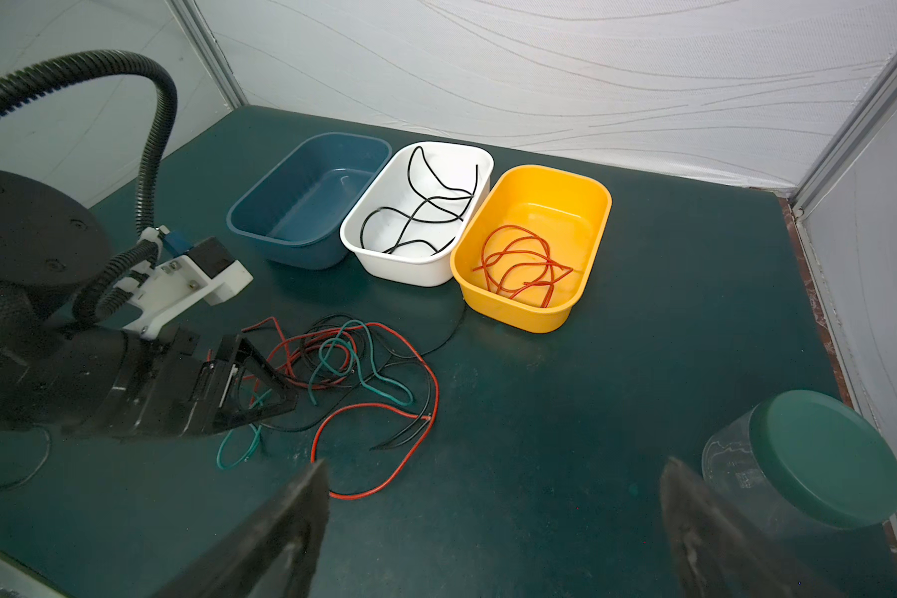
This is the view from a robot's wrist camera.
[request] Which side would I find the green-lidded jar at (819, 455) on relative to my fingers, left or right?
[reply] It's right for the green-lidded jar at (819, 455).
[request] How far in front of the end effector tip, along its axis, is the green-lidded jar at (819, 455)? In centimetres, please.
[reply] Approx. 9 cm.
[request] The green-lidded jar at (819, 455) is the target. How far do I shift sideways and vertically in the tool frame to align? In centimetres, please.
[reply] Move 22 cm right and 11 cm down.
